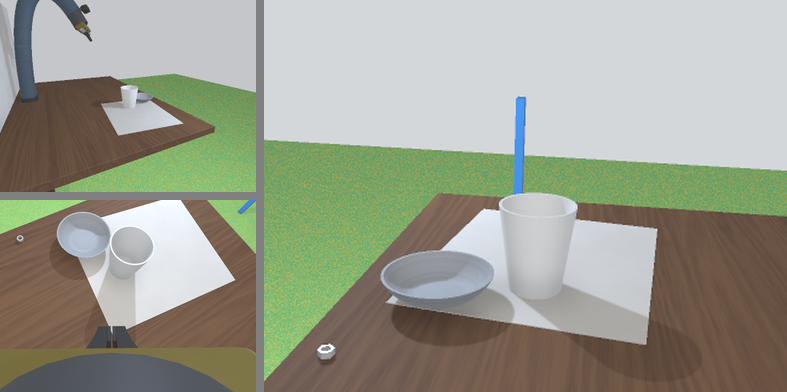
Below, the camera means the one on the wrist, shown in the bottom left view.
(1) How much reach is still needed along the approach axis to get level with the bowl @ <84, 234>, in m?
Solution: 0.405 m
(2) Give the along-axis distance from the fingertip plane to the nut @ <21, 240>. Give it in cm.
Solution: 37.2 cm
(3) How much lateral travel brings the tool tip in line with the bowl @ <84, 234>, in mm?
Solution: 63 mm to the left
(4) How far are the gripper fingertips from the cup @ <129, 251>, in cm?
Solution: 37.6 cm
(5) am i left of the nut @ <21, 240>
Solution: no
